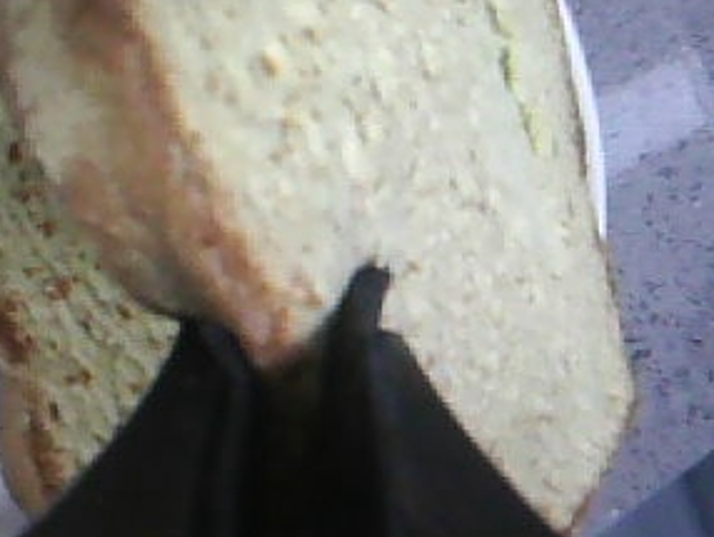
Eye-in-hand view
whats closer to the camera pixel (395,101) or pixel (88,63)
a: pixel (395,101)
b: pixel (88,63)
b
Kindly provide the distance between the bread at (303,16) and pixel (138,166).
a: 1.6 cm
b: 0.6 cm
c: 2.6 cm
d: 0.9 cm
c
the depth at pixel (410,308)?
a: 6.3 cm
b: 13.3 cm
b
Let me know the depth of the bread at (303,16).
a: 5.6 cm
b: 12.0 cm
b
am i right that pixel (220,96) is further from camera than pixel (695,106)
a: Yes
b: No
b
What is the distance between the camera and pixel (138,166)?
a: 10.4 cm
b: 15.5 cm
a
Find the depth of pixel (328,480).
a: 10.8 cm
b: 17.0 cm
a
